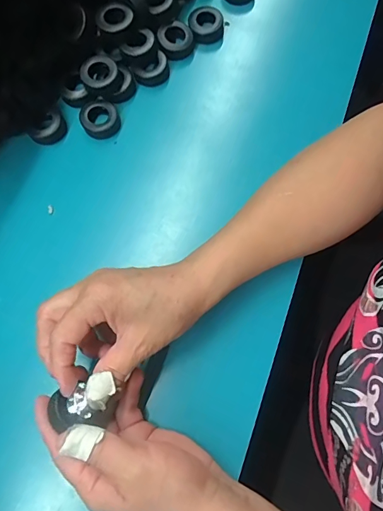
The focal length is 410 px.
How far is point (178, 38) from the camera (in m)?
0.422
